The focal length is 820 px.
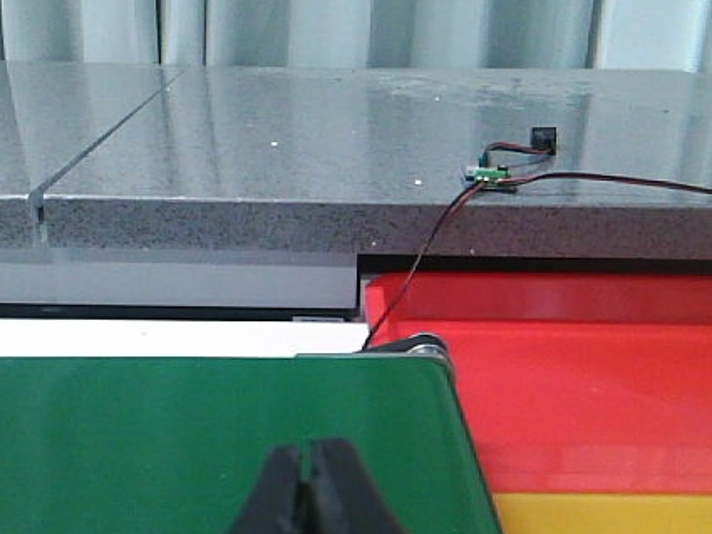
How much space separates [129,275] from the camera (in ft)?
1.941

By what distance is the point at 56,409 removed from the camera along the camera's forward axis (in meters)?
0.356

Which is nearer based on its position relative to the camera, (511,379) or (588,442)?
(588,442)

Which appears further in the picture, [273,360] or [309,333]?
[309,333]

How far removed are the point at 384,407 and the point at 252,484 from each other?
0.078 meters

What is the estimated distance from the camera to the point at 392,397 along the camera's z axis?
1.230 ft

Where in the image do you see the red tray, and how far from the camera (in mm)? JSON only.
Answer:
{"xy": [645, 387], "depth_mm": 529}

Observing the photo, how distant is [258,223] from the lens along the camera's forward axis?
1.855ft

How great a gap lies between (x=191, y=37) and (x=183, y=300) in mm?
707

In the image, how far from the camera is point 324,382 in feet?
1.263

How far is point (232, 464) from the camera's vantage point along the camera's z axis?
325 millimetres

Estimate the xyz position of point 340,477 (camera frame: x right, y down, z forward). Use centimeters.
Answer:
(-0.2, 2.6, 10.1)

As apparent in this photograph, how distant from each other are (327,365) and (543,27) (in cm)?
97.6

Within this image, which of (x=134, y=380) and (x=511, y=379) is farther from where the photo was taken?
(x=511, y=379)

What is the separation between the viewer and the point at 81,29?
120.6 cm

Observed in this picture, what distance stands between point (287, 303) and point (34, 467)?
11.95 inches

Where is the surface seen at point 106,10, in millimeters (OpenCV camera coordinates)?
(-359, -369, 1180)

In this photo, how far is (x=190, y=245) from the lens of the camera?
56.9 centimetres
